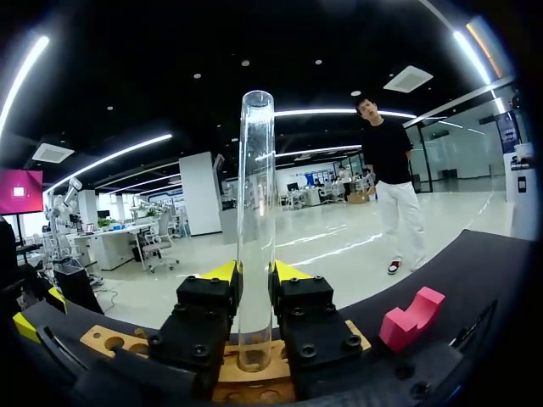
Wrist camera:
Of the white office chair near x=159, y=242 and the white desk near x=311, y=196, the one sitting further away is the white desk.
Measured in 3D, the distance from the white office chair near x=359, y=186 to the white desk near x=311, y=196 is 1.69 m.
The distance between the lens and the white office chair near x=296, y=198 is 5.50 m.
